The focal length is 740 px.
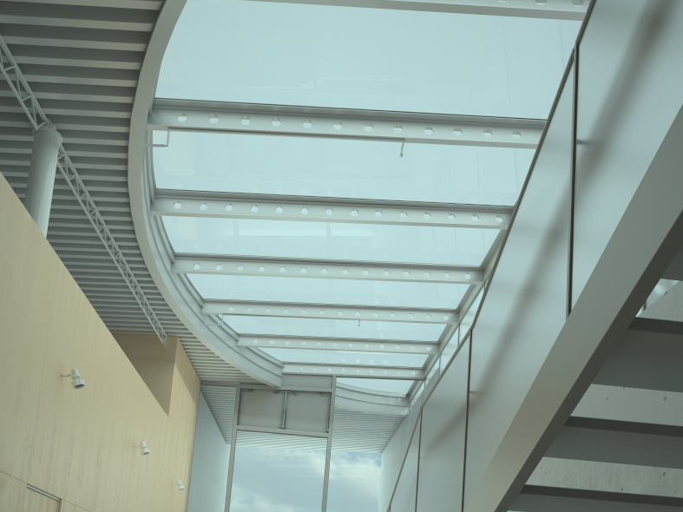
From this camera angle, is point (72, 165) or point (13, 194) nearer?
point (13, 194)

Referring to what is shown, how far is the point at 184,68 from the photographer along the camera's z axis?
7.53 metres

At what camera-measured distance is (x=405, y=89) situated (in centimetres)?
775

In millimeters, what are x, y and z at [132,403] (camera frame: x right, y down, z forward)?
(-2771, 1882, 9720)

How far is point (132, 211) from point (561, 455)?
6.84m

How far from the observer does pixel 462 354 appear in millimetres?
4021

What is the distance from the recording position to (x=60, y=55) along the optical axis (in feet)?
21.8

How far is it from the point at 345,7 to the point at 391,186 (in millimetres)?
2741

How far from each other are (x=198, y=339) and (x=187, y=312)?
4.10 ft

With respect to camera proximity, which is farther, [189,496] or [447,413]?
[189,496]

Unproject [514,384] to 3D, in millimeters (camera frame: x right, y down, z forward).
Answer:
(677, 483, 2880)

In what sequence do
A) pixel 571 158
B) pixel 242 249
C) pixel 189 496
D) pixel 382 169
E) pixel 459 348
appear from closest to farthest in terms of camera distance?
1. pixel 571 158
2. pixel 459 348
3. pixel 382 169
4. pixel 242 249
5. pixel 189 496

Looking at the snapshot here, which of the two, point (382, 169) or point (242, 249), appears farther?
point (242, 249)

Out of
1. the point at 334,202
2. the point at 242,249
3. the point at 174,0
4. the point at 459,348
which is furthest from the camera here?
the point at 242,249

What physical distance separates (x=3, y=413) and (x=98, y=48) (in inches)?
114

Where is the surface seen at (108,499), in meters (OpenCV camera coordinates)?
(-2.84, 2.82, 8.55)

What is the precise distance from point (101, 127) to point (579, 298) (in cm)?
606

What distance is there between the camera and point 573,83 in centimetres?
276

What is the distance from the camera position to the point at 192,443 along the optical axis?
1467cm

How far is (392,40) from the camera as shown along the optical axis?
7.18 metres

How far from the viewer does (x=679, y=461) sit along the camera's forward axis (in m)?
2.75

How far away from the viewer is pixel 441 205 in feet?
31.7

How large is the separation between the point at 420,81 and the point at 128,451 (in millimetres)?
5690
